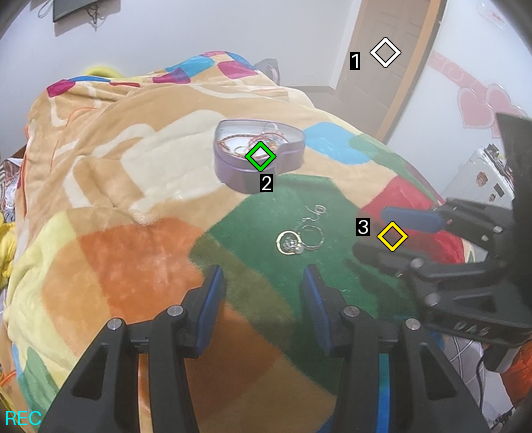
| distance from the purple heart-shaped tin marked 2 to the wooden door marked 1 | 192.8 cm. |
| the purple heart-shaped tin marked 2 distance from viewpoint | 18.3 cm. |
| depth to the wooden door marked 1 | 116.9 cm. |
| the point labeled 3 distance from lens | 17.8 cm. |
